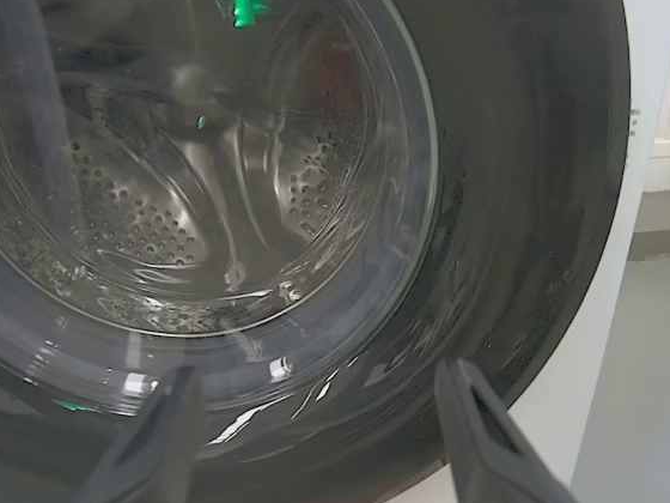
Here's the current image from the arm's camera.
the spot at pixel 80,332 farther than the spot at pixel 619,168 by	63 mm
sensor-to-spot at pixel 501,108 distance	290 mm
viewer distance to the spot at pixel 495,189	307 mm
distance between the spot at pixel 619,168 and the spot at pixel 501,108	72 mm
depth at the spot at pixel 477,56	282 mm
the spot at pixel 58,454 to the spot at pixel 477,56 dist	316 mm
distance camera to the spot at pixel 58,454	336 mm
